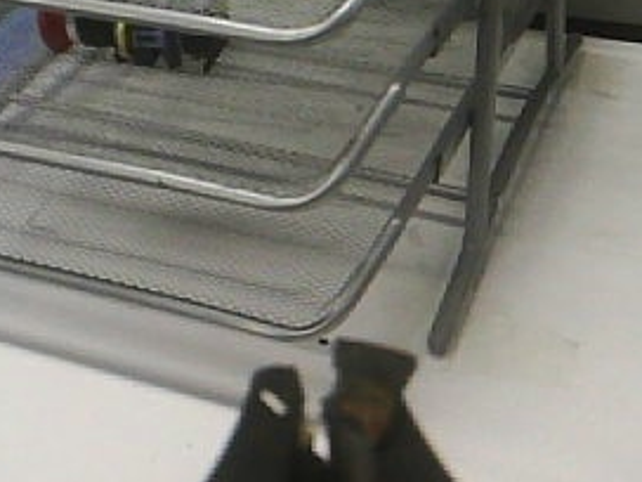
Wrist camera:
Input: Which one is farther, camera-wise: the surface at (x=581, y=36) or the surface at (x=577, y=164)?
Output: surface at (x=581, y=36)
Input: Which object has the greater depth, the surface at (x=586, y=176) or the surface at (x=515, y=360)?
Output: surface at (x=586, y=176)
Input: The surface at (x=121, y=270) to the surface at (x=617, y=79), how far (cm)?
Output: 31.0
Input: What's the range from the camera to the surface at (x=135, y=350) (cm)?
Output: 49.3
Input: What's the camera depth reading for the surface at (x=121, y=270) (cm)?
Output: 53.0
Input: i need the depth for the surface at (x=617, y=79)
Use cm.
Output: 66.2
